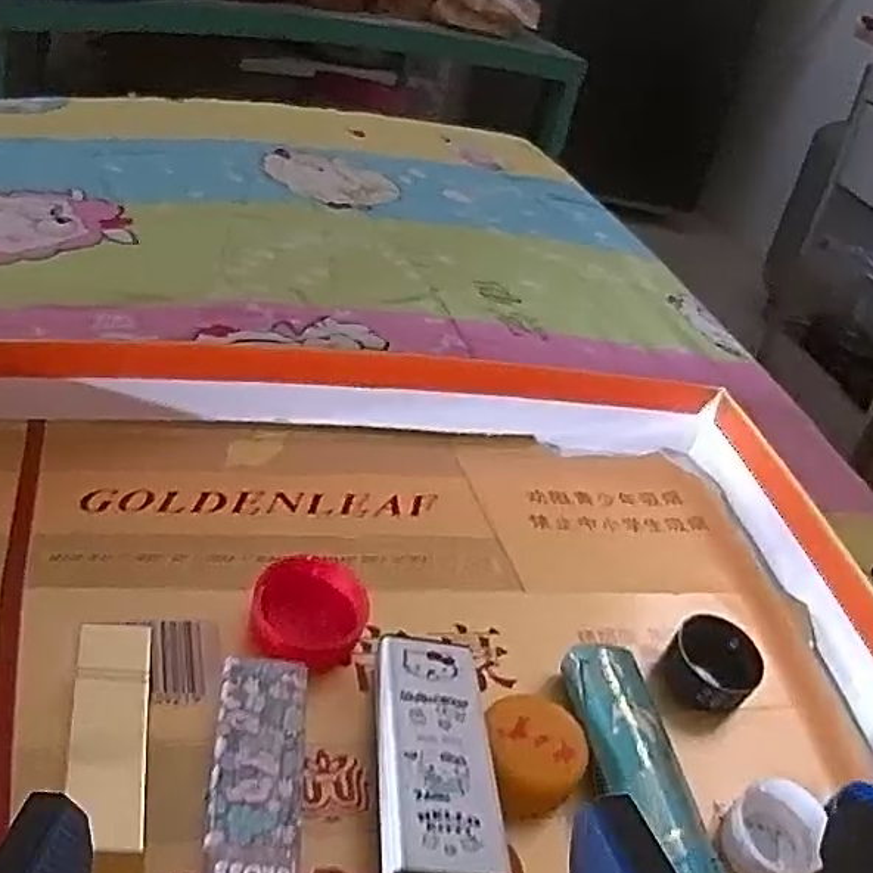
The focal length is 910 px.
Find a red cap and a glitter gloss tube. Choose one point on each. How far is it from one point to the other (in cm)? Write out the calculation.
Red cap: at (308, 606), depth: about 24.0 cm
Glitter gloss tube: at (251, 814), depth: about 18.2 cm
Offset across the image: about 4.2 cm
Depth offset = 24.0 - 18.2 = 5.8 cm
Distance = sqrt(offset across the image^2 + depth offset^2) = sqrt(4.2^2 + 5.8^2) = 7.2 cm
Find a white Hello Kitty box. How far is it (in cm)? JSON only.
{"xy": [435, 777], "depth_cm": 19.2}
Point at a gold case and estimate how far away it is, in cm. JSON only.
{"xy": [111, 741], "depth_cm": 19.0}
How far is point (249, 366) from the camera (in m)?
0.30
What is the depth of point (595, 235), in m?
0.55
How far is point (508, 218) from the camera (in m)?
0.54
